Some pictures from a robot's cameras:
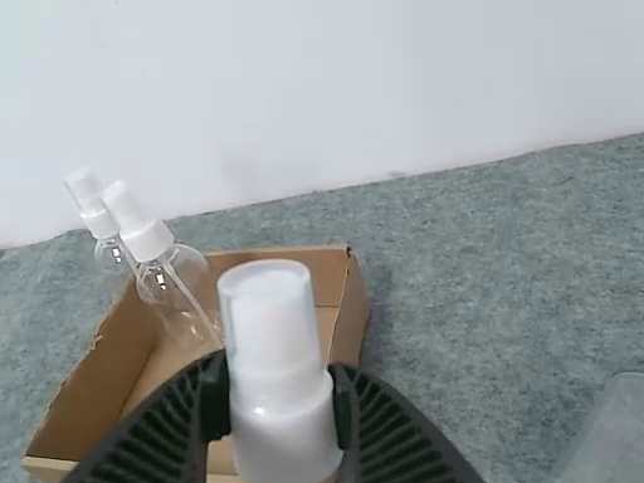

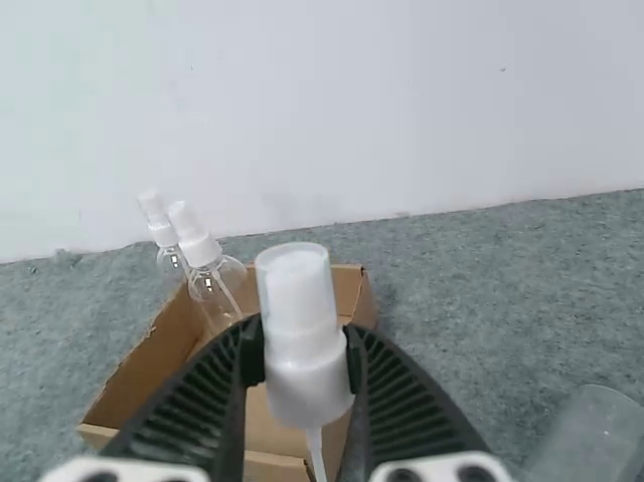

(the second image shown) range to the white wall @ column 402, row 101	516 millimetres
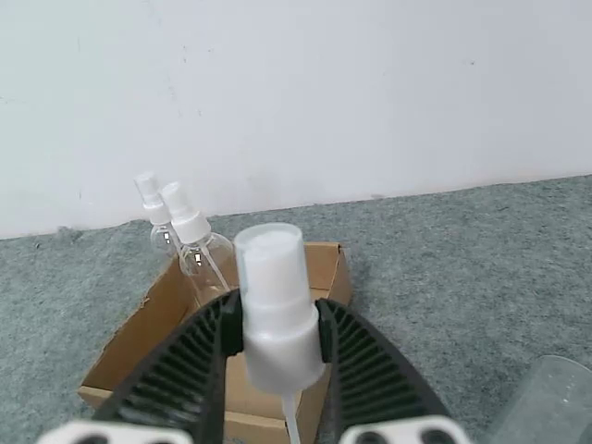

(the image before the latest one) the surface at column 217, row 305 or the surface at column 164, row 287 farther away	the surface at column 164, row 287
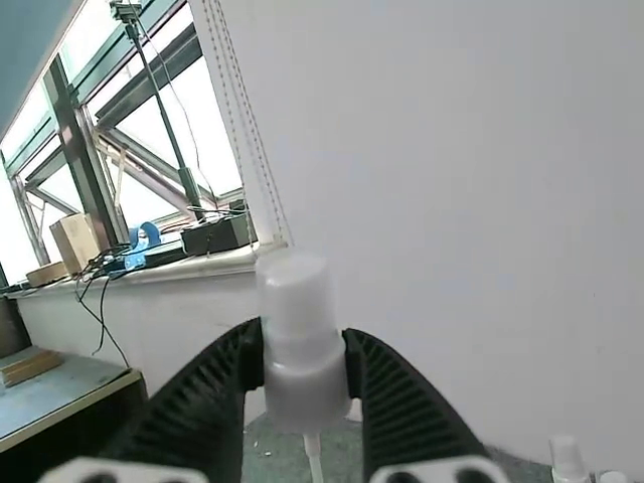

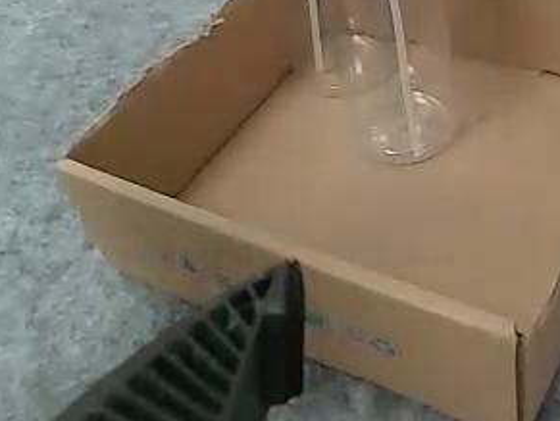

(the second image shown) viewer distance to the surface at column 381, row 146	554 millimetres
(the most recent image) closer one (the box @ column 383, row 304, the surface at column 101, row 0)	the box @ column 383, row 304
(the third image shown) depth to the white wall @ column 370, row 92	515 millimetres
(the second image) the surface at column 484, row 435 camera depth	327 millimetres
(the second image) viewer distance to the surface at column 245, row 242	642 millimetres
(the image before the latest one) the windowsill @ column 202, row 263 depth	856 millimetres
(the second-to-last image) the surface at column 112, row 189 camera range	1370 millimetres
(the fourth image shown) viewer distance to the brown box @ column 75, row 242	1396 millimetres
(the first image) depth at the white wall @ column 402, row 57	529 millimetres
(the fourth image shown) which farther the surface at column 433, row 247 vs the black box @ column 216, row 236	the black box @ column 216, row 236
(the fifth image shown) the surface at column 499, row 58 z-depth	431 millimetres
